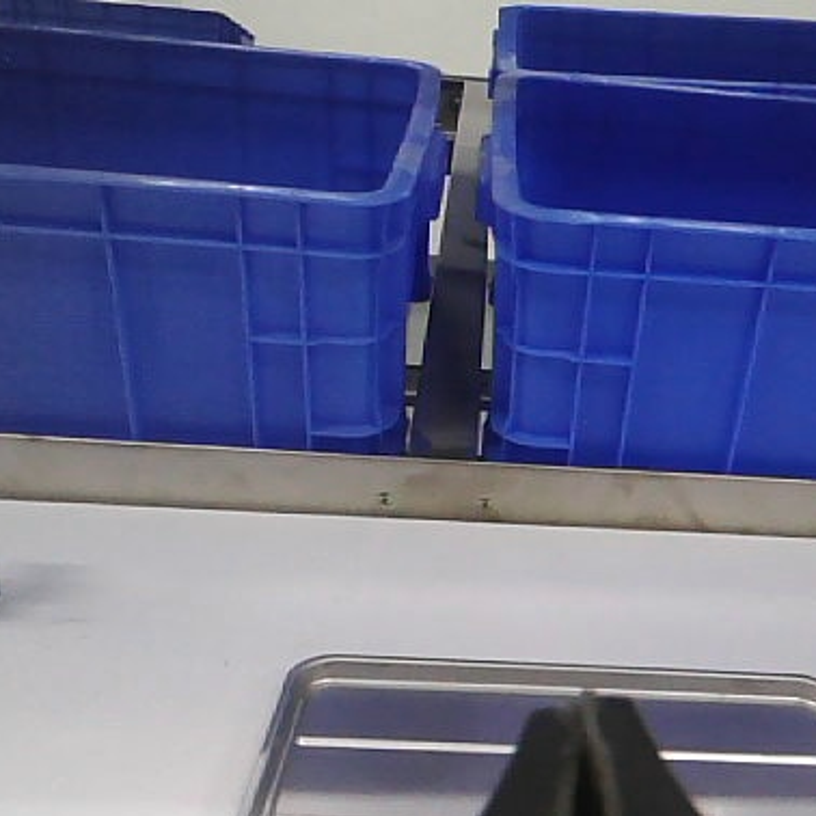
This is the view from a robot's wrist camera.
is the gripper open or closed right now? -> the gripper looks closed, with its dark fingers together.
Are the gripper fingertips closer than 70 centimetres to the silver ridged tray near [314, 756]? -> yes
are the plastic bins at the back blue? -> yes, they're blue
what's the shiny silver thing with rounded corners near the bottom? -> it's a metal tray.
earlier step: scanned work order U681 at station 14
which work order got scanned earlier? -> the work order scanned was U681.
